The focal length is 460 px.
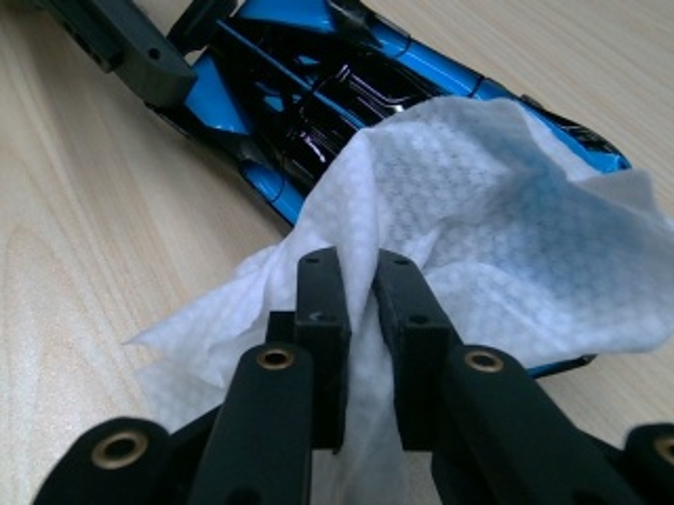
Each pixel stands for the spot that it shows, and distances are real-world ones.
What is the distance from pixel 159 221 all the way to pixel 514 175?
0.10m

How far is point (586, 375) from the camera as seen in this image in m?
0.14

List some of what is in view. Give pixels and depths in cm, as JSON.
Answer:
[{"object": "white wipe", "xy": [491, 198], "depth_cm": 10.2}]

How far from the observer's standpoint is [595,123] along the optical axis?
21.3 centimetres

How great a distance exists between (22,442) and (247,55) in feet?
0.40

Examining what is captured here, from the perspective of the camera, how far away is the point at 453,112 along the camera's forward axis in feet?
0.31

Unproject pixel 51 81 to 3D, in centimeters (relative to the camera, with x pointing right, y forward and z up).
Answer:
(-11.4, 17.5, 6.9)

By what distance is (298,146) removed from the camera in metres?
0.14

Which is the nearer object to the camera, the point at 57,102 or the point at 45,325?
the point at 45,325

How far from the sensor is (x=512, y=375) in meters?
0.07

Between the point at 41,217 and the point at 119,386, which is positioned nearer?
the point at 119,386

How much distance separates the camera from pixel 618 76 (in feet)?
0.79

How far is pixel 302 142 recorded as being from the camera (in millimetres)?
139

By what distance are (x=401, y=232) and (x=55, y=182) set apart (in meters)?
0.12

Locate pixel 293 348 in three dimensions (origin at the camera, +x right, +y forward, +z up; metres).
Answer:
(-0.007, 0.070, -0.015)

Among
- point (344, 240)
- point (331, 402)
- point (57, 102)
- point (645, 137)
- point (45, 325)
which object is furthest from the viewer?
point (645, 137)

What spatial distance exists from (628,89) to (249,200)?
0.20 metres

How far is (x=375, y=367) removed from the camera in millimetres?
82
